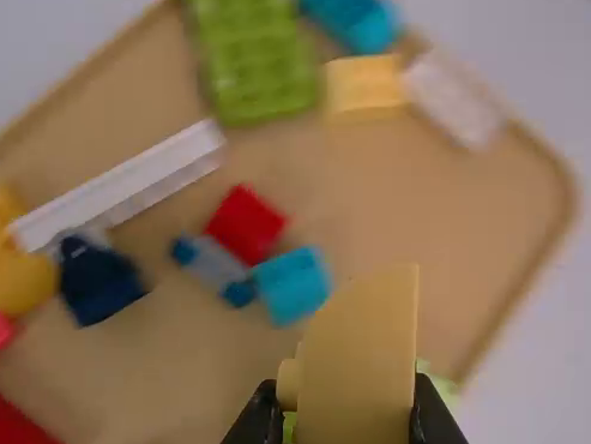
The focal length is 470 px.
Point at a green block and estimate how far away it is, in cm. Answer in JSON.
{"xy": [258, 69], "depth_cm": 25.2}
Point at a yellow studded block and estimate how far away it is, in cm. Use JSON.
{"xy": [12, 281], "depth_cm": 21.4}
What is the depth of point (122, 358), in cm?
23.2
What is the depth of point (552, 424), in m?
0.261
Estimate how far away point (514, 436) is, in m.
0.256
